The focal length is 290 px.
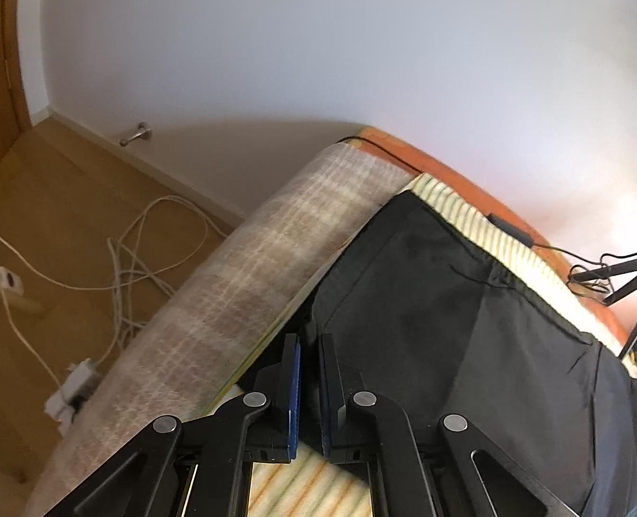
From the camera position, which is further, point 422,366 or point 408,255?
point 408,255

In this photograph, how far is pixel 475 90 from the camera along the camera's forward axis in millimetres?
265

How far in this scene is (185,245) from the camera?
572mm

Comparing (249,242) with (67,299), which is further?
(67,299)

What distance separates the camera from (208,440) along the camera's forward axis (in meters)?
0.056

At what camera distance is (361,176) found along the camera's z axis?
0.251m

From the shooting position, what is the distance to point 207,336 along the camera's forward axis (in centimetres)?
13.2

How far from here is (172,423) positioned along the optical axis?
0.201ft

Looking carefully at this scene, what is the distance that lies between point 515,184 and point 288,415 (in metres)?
0.392

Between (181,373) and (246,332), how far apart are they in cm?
3.9

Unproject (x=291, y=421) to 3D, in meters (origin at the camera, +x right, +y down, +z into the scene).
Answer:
(-0.007, 0.044, 0.069)

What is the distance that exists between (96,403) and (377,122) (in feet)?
1.330

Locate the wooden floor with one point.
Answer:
(30, 237)

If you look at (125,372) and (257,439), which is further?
(125,372)

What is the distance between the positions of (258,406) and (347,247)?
132 millimetres

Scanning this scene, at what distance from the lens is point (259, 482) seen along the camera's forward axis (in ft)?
0.309

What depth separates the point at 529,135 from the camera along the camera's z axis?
0.865 ft

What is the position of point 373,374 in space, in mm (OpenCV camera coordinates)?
(29, 61, 144)
